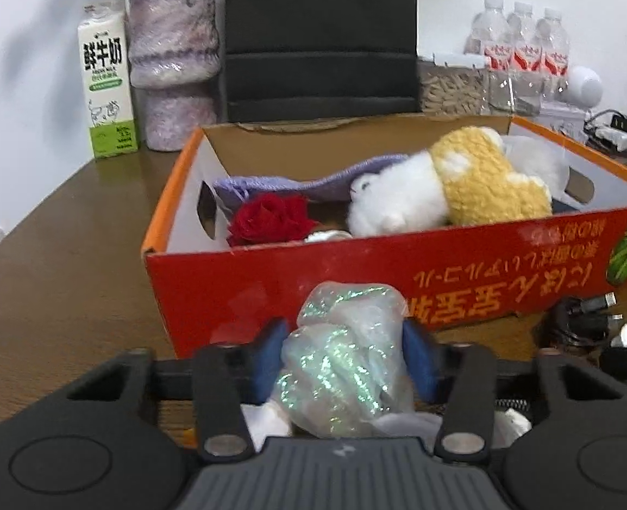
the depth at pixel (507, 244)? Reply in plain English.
Along the camera's viewing axis, pixel (507, 244) is 7.1 in out.

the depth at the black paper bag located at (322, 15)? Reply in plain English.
Along the camera's viewing axis, the black paper bag located at (322, 15) is 17.9 in out.

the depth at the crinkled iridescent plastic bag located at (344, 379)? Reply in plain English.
Along the camera's viewing axis, the crinkled iridescent plastic bag located at (344, 379) is 4.9 in out.

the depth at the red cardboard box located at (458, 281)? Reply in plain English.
Along the camera's viewing axis, the red cardboard box located at (458, 281) is 7.4 in out.

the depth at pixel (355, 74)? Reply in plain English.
Along the camera's viewing axis, pixel (355, 74) is 19.4 in out.

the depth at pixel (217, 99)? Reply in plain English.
Along the camera's viewing axis, pixel (217, 99) is 21.5 in out.

